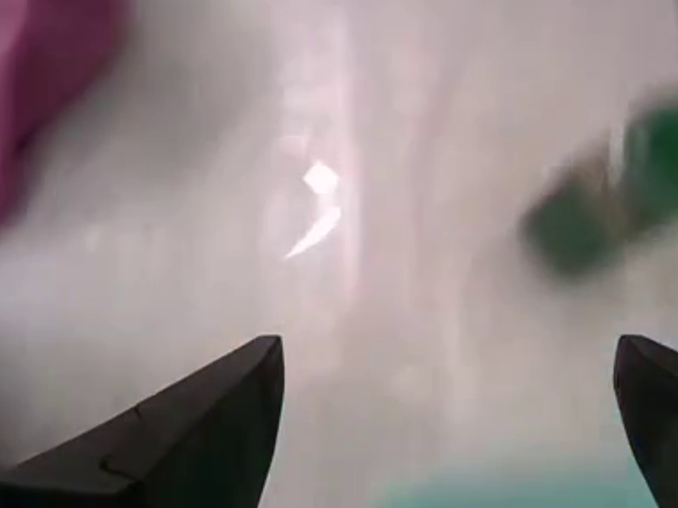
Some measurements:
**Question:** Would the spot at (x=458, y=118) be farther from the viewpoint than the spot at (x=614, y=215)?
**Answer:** Yes.

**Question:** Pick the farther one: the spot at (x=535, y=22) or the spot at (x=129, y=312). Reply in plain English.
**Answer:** The spot at (x=535, y=22) lies farther out.

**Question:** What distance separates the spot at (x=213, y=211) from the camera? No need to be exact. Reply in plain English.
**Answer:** Roughly 29 cm from the viewpoint.

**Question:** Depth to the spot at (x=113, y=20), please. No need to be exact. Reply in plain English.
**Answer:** About 29 cm from the camera.

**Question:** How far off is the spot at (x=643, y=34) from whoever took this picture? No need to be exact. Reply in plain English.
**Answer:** Somewhere near 32 cm.

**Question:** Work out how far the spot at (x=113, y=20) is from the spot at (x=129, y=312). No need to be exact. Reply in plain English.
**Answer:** About 14 cm.

